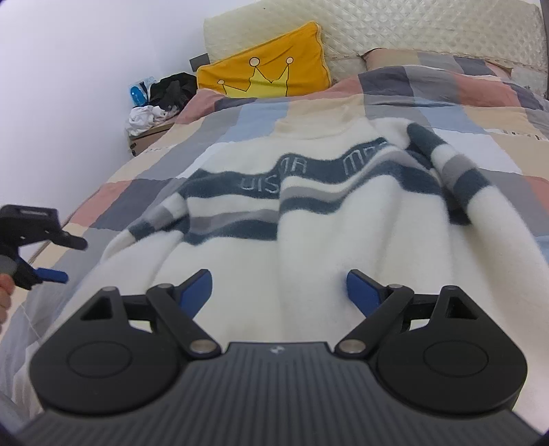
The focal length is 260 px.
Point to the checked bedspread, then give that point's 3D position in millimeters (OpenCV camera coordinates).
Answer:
(428,113), at (402, -267, 566)

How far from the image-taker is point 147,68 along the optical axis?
1277mm

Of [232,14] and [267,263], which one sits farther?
[232,14]

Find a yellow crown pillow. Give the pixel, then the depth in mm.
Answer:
(264, 73), 961 mm

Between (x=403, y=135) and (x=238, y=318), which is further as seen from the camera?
(x=403, y=135)

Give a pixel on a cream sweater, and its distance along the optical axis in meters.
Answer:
[308, 233], 0.238 meters

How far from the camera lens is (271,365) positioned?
0.164 feet

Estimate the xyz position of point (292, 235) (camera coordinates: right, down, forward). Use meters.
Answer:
(0.012, 0.022, 0.242)

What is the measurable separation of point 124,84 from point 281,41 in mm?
958

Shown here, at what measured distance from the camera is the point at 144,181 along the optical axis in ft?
1.88

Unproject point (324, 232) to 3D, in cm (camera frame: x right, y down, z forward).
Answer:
(4.1, 1.8, 23.3)

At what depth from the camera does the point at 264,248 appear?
0.941 feet

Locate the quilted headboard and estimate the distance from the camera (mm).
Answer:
[411, 31], 761 mm

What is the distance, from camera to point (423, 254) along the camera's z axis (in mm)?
210

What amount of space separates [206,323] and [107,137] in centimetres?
136.7

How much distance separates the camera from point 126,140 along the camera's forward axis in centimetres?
124.6

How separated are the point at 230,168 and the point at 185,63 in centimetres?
128.1

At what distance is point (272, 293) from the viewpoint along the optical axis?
9.13 inches

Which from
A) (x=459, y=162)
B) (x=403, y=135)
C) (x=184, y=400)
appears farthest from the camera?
(x=403, y=135)

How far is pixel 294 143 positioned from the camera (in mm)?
506

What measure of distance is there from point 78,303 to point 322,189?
39.7cm
